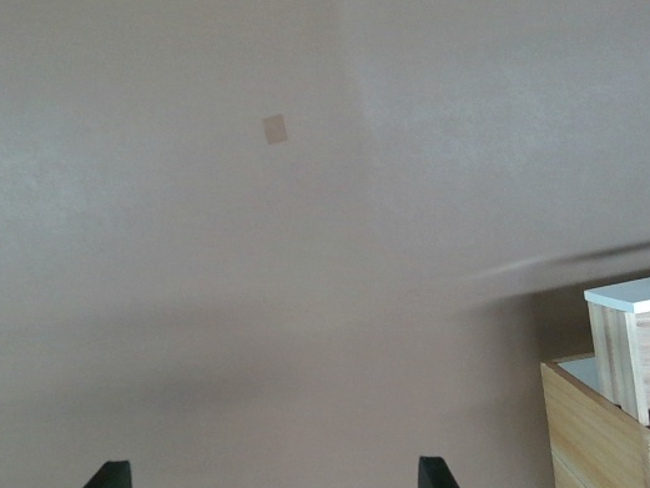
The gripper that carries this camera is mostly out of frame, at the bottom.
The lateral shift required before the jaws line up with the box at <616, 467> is 289 mm right.
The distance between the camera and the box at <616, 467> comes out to 434 mm.
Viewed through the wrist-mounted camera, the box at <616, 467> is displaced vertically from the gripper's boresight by 126 mm down.
